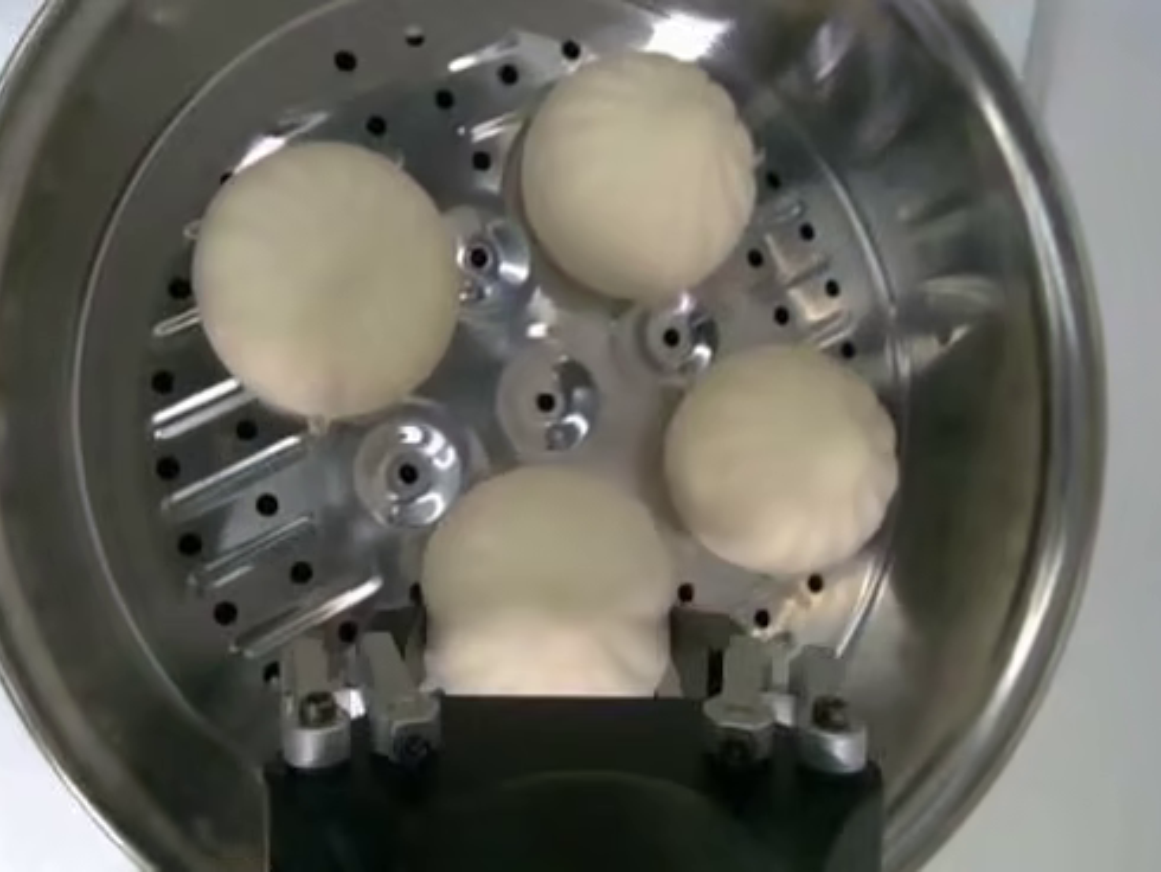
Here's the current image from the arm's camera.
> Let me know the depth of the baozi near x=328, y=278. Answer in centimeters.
Roughly 20.3 cm from the viewpoint.
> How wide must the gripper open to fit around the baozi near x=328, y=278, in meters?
My estimate is 0.072 m.
